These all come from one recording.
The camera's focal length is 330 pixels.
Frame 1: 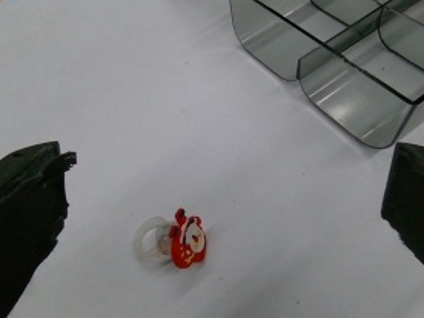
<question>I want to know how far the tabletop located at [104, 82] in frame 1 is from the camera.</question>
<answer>8.9 inches</answer>
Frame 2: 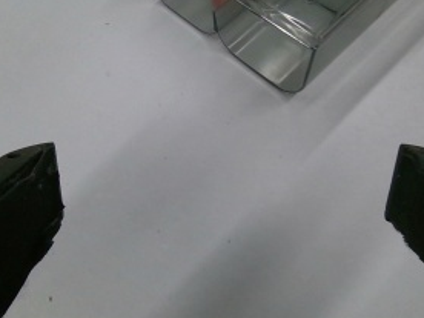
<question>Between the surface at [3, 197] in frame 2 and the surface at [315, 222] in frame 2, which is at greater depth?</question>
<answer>the surface at [315, 222] in frame 2</answer>
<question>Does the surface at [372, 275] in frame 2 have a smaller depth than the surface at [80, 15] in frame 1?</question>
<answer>yep</answer>
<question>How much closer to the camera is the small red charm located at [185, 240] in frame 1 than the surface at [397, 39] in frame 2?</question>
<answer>1.7 inches</answer>
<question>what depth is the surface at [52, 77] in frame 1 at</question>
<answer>9.3 inches</answer>
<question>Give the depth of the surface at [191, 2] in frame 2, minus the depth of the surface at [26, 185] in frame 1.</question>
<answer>4.4 inches</answer>
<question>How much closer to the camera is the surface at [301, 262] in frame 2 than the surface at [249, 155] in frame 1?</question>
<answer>1.2 inches</answer>
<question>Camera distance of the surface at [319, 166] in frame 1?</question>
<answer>6.8 inches</answer>
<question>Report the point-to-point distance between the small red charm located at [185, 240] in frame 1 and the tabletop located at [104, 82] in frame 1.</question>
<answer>5.3 inches</answer>
